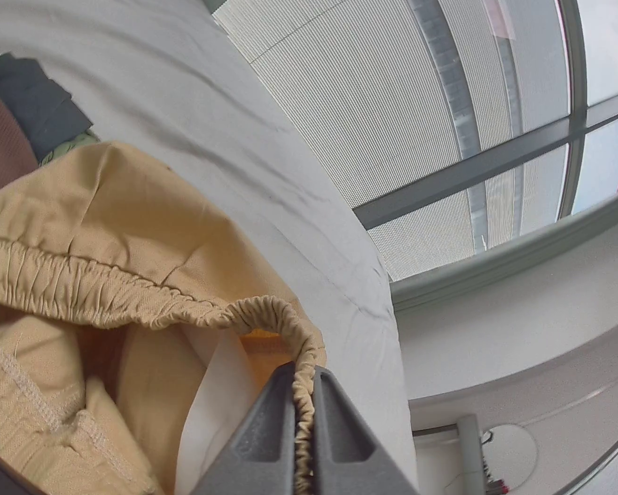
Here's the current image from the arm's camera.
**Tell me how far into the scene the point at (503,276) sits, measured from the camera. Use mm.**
1742mm

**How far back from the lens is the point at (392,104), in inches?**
41.9in

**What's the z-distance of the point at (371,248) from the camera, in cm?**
141.0cm

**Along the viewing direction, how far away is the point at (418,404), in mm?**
1762mm

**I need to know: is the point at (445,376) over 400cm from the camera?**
no

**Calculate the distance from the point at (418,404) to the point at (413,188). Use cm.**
175.5cm

